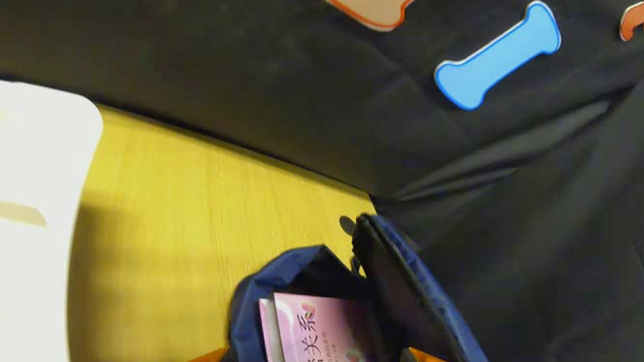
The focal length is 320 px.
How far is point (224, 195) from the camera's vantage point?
1.523 ft

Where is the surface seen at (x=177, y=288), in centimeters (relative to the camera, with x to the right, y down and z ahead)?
(-17.0, 13.5, 31.1)

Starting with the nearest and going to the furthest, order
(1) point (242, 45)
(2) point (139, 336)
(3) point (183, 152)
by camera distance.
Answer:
(2) point (139, 336)
(1) point (242, 45)
(3) point (183, 152)

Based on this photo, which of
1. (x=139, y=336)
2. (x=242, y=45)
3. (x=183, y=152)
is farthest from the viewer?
(x=183, y=152)

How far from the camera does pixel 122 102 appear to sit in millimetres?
361

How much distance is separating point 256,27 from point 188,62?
94 millimetres

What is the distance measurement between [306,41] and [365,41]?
2.85 inches

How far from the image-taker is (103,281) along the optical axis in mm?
254

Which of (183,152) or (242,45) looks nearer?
(242,45)

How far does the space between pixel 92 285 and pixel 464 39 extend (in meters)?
0.570

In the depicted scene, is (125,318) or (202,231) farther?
(202,231)

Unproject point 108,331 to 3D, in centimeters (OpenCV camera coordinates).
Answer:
(-21.8, 15.9, 22.1)

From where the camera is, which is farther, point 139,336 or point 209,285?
point 209,285

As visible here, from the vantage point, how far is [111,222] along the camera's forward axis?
12.02 inches

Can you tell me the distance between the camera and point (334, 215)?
1.996 ft

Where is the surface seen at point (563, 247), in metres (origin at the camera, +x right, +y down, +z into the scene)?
(0.597, 0.157, 0.578)

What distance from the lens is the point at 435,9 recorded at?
1.043 feet

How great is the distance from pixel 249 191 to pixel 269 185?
0.050 m

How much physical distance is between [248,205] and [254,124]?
0.144m

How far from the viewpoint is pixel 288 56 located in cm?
35.6

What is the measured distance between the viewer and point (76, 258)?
0.809 ft

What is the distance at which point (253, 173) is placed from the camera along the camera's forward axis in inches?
21.22

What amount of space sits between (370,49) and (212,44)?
193mm
